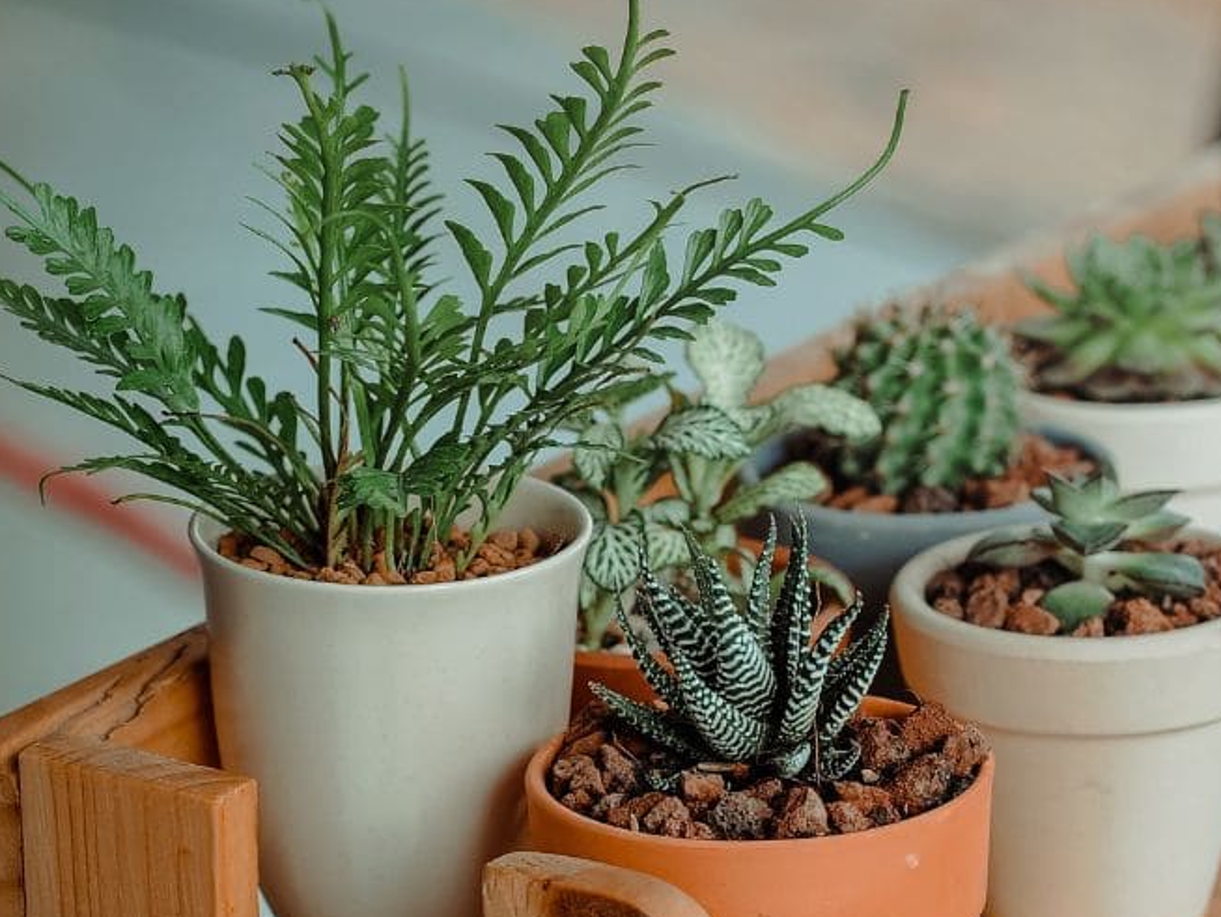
[INFO] the gray ceramic pot at (895, 535) longest visible dimension: 0.100 m
[INFO] range to the wooden plank at (90, 714): 0.924 m
